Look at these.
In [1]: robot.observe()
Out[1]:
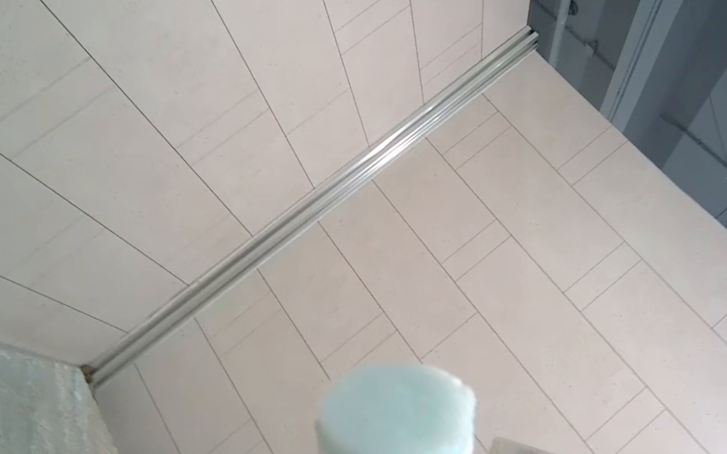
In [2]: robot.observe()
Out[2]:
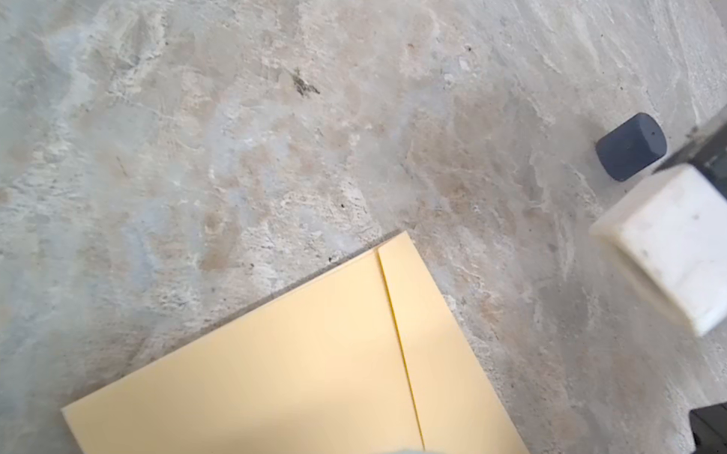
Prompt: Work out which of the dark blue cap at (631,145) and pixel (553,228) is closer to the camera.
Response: Pretty sure it's pixel (553,228).

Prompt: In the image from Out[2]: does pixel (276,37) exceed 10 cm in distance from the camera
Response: Yes.

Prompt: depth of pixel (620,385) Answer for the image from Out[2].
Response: It's about 20.3 cm away.

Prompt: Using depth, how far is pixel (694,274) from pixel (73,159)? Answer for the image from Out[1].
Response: approx 87.2 cm

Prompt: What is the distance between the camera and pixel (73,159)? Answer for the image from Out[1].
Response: The depth is 60.5 cm.

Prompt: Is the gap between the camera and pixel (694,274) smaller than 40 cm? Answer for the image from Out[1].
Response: No.

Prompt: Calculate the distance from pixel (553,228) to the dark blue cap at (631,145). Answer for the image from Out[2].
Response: Approximately 7.5 cm.

